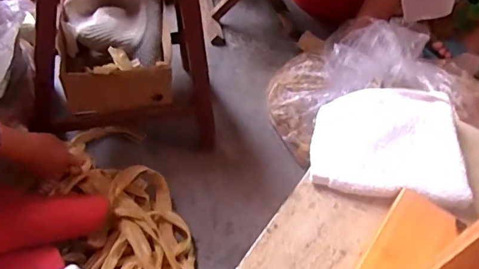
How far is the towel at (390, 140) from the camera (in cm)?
53.6
